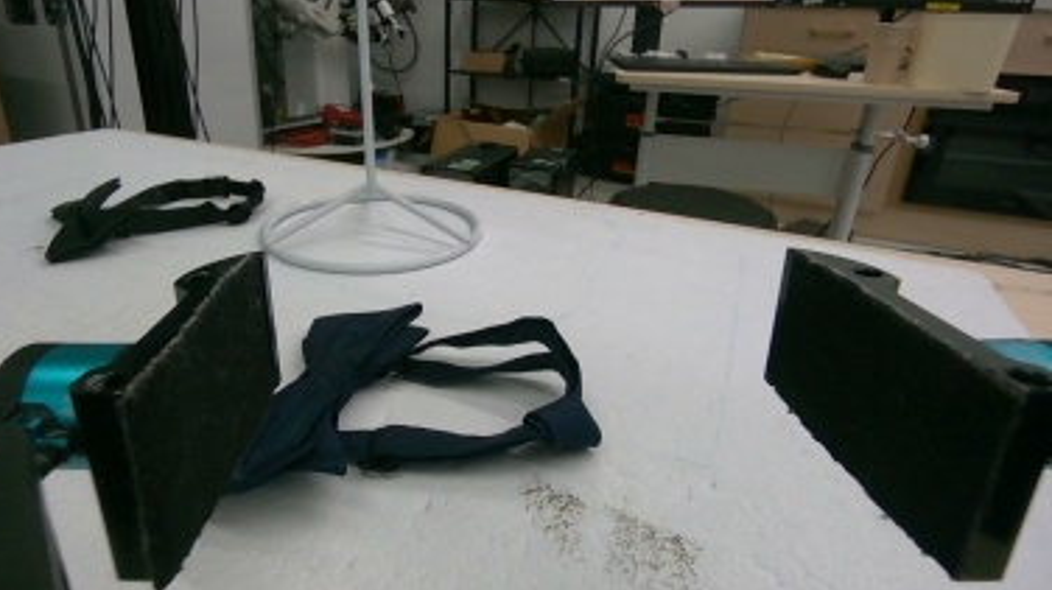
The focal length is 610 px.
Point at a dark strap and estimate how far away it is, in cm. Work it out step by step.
Location: (93, 225)
Endpoints: (62, 226), (259, 183)
Size in the image = √((259 − 62)² + (226 − 183)²) = 202 px
Real size ≈ 12.5 cm
Depth = focal length × real size ÷ size in the image = 610 × 12.5 ÷ 202 = 37.7 cm
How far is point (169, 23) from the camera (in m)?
1.392
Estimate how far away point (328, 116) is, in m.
2.940
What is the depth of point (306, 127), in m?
3.030
